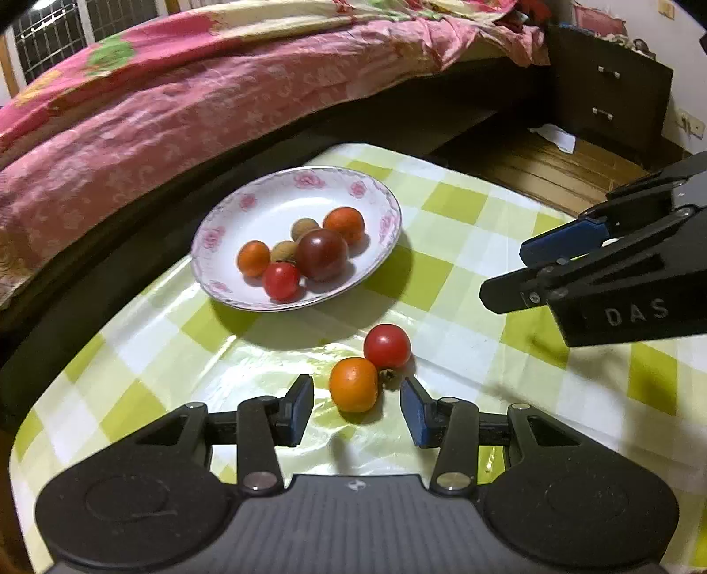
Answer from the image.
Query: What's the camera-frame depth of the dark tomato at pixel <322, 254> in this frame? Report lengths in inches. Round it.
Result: 9 in or so.
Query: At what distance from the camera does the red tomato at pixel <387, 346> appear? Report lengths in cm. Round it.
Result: About 20 cm.
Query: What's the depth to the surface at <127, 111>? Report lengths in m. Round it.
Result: Approximately 0.21 m.
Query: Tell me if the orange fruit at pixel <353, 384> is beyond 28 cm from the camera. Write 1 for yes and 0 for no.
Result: 0
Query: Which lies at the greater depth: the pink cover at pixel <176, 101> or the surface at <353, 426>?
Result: The pink cover at pixel <176, 101>, by depth.
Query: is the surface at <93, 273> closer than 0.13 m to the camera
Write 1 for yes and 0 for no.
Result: 0
